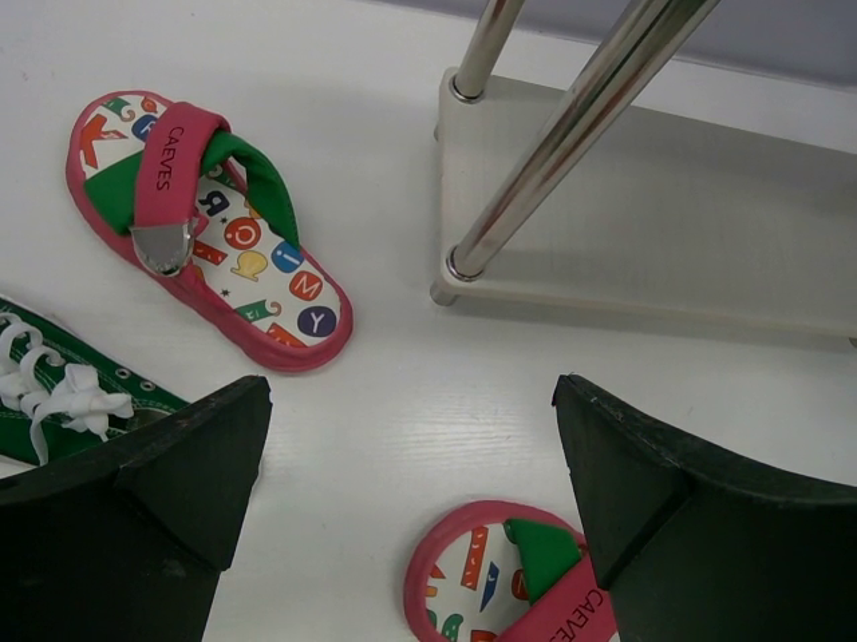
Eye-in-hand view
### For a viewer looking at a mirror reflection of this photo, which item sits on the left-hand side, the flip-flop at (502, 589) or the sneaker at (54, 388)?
The flip-flop

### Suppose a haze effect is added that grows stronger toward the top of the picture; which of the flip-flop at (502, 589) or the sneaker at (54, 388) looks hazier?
The sneaker

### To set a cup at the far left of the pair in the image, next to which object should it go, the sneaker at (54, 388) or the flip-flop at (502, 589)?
The sneaker

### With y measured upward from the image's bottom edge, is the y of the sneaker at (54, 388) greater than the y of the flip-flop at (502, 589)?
Yes

